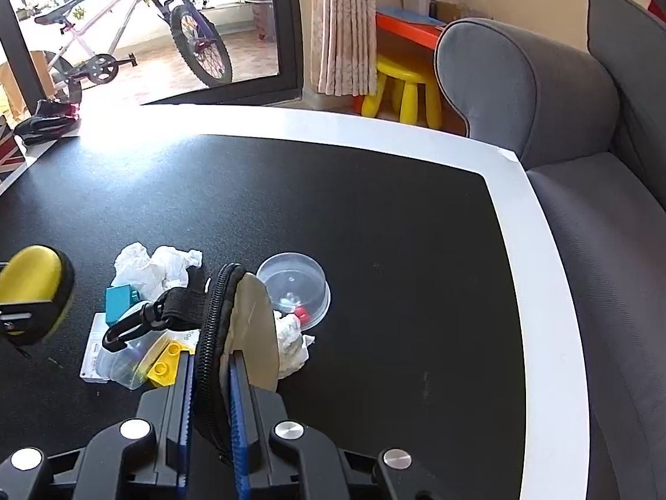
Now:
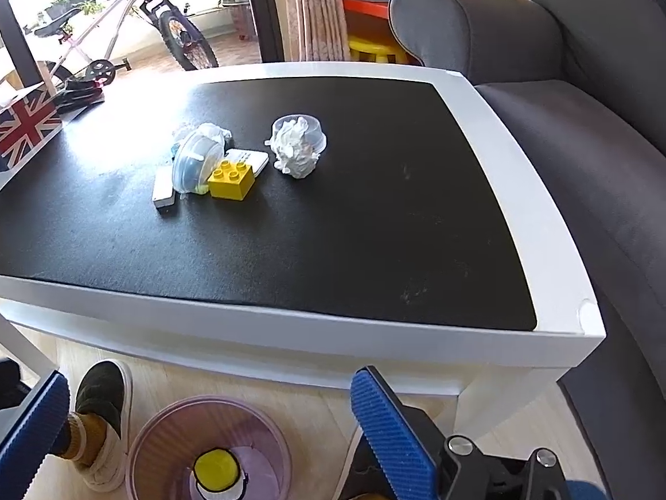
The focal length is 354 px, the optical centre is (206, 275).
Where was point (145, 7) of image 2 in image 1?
[157, 0]
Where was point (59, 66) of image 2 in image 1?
[59, 57]
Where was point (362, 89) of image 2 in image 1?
[393, 181]
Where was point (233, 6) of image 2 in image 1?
[256, 3]
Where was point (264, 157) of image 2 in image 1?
hidden
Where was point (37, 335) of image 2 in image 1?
hidden
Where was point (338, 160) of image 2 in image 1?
[336, 343]
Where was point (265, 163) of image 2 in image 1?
hidden
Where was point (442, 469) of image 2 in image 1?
on the gripper
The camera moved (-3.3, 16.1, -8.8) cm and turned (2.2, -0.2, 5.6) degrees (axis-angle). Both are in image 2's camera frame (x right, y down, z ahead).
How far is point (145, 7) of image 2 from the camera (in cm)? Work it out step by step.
Same point in image 1: (157, 0)
Lens distortion: too large to triangulate
Depth by eye ≈ 138.6 cm
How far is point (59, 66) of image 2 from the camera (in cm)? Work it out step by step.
Same point in image 1: (59, 57)
Lens distortion: too large to triangulate
Depth by eye ≈ 142.1 cm
